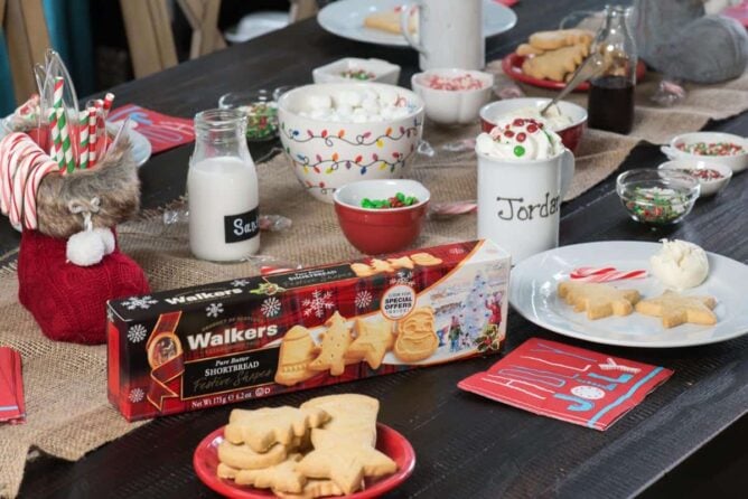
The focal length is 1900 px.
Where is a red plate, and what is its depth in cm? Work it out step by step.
Pixel: (520, 76)
Opposite edges: (504, 72), (639, 79)
Size in the image = √((639 - 504)² + (79 - 72)²) = 135 px
Real size ≈ 14.4 cm
Depth = focal length · real size / size in the image = 1900 · 14.4 / 135 = 202.7 cm
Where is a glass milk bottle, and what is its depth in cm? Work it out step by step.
Pixel: (222, 189)
Opposite edges: (220, 110), (225, 261)
Size in the image = √((225 - 220)² + (261 - 110)²) = 151 px
Real size ≈ 11.9 cm
Depth = focal length · real size / size in the image = 1900 · 11.9 / 151 = 149.7 cm
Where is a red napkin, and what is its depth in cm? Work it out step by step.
Pixel: (568, 383)
Opposite edges: (465, 378), (666, 378)
Size in the image = 666 - 465 = 201 px
Real size ≈ 14.0 cm
Depth = focal length · real size / size in the image = 1900 · 14.0 / 201 = 132.3 cm
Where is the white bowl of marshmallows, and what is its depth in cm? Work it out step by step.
Pixel: (348, 133)
Opposite edges: (281, 142), (422, 123)
Size in the image = √((422 - 281)² + (142 - 123)²) = 142 px
Real size ≈ 12.2 cm
Depth = focal length · real size / size in the image = 1900 · 12.2 / 142 = 163.2 cm
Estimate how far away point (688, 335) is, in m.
1.358
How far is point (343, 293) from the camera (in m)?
1.296
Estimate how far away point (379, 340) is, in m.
1.319
